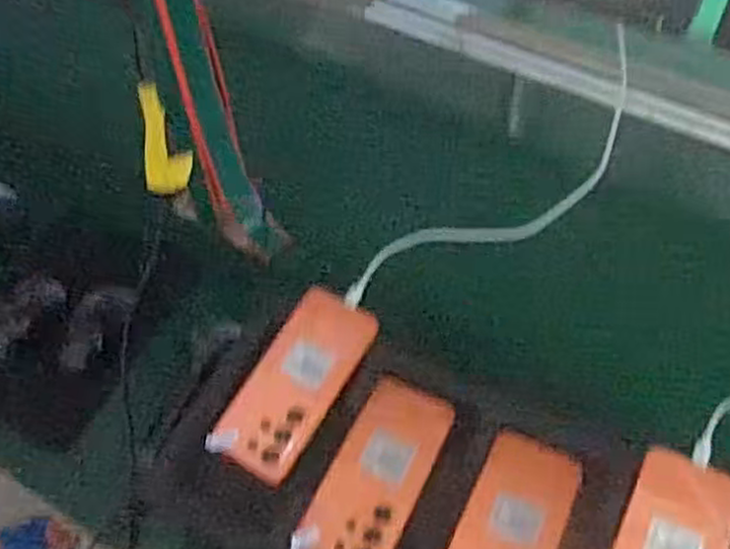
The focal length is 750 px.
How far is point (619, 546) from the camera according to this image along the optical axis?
0.578 metres

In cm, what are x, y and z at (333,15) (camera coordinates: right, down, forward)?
(-4.7, -38.7, 112.2)

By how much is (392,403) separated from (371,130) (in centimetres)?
48.5

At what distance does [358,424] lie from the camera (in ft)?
2.126

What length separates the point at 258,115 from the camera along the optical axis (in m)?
1.006

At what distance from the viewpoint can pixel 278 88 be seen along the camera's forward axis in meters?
1.039

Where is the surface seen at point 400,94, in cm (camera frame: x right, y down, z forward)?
(4.9, -25.3, 105.3)

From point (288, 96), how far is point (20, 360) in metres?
0.490

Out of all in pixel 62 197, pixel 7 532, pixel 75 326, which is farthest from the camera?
pixel 7 532

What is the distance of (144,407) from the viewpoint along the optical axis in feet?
2.305

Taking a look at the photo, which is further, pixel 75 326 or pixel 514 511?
pixel 75 326

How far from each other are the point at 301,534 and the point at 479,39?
76.3cm

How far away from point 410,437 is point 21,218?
1.865 ft

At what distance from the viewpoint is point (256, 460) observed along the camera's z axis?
2.076ft

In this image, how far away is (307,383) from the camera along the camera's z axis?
661mm

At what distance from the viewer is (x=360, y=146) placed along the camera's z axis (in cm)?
101.5

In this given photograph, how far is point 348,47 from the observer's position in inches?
43.09

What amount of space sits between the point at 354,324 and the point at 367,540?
0.611 feet

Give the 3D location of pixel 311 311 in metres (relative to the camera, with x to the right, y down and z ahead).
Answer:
(-0.050, 0.034, 0.688)

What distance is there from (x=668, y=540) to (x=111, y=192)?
79.2cm

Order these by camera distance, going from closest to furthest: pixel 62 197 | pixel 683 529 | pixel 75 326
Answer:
pixel 683 529, pixel 75 326, pixel 62 197

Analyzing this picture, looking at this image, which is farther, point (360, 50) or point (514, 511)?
point (360, 50)

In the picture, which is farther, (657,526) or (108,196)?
(108,196)
